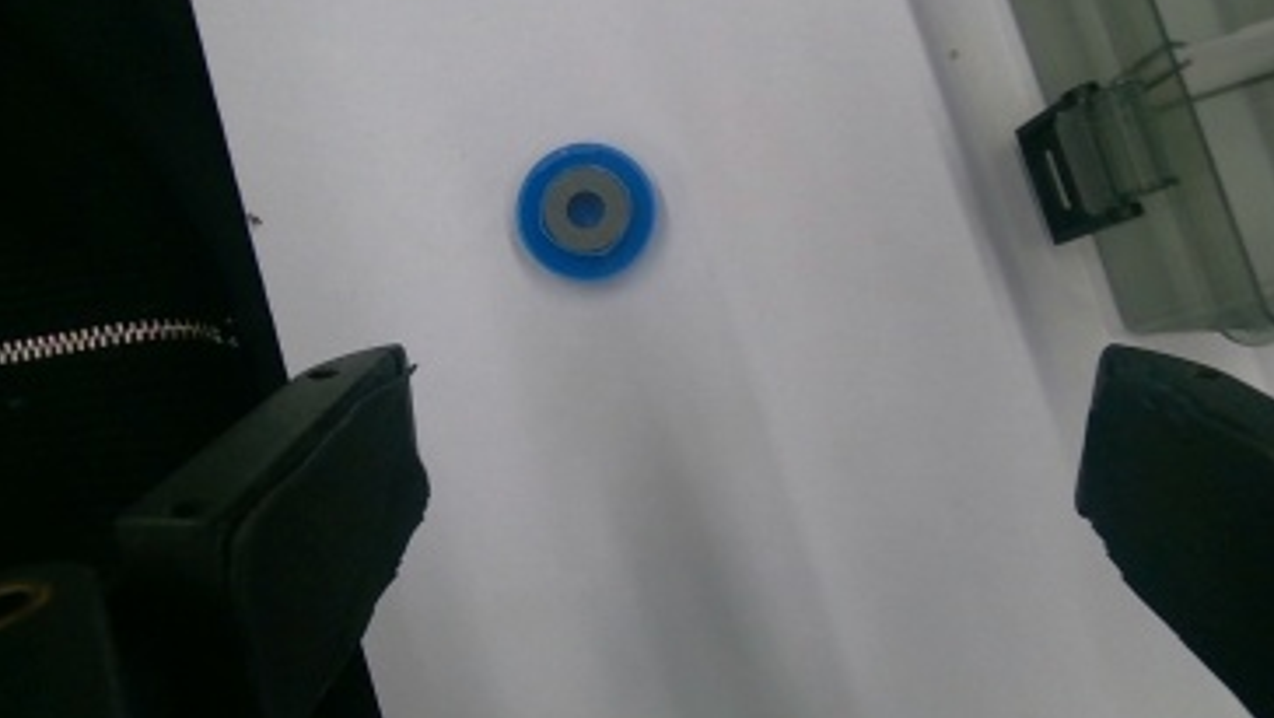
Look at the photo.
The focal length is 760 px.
Query: Do you know how wide the blue disc is? I need it in cm. Roughly is fine.
Result: 3 centimetres
Query: Which has the lower depth value, the blue disc or the zipper?
Result: The blue disc is the nearer one.
Query: How far from the zipper near (131, 334) is the blue disc near (589, 201)? I need it in cm. Roughly is fine.
Result: Roughly 13 centimetres.
